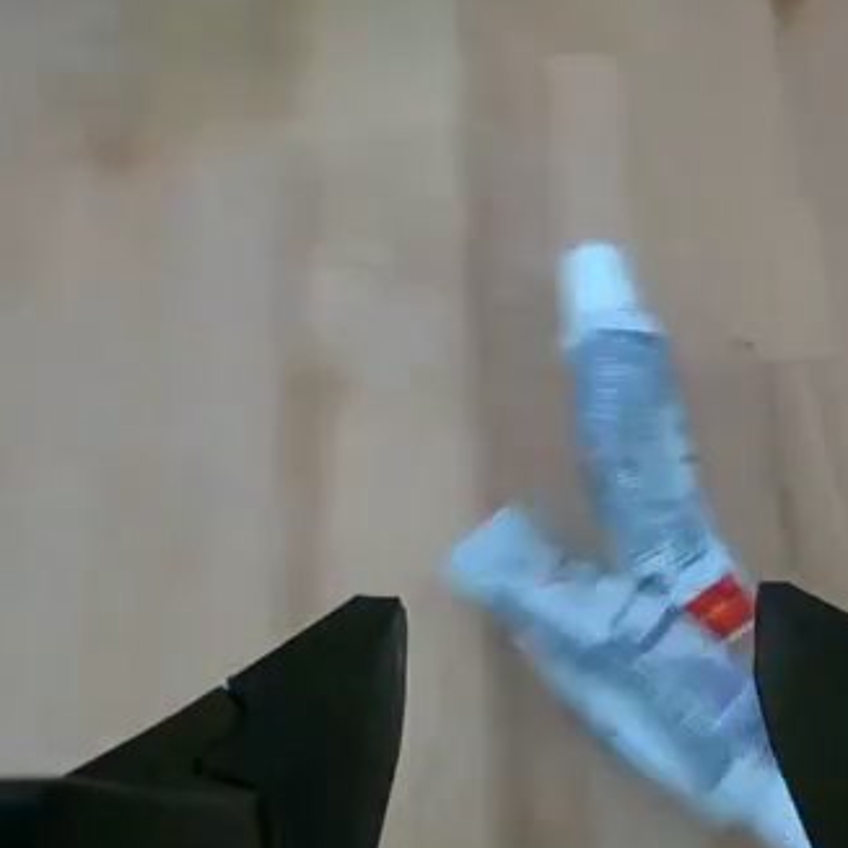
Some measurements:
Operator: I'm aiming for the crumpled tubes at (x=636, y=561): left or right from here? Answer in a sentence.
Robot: To center on the crumpled tubes at (x=636, y=561), the arm must translate right.
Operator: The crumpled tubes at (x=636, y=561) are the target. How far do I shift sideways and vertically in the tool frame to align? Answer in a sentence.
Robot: Move the gripper 2.0 centimetres to the right and 2.7 centimetres down.
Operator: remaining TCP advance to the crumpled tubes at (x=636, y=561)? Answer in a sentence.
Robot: Along the tool axis, the crumpled tubes at (x=636, y=561) sit beyond the tool tip by 7.0 centimetres.
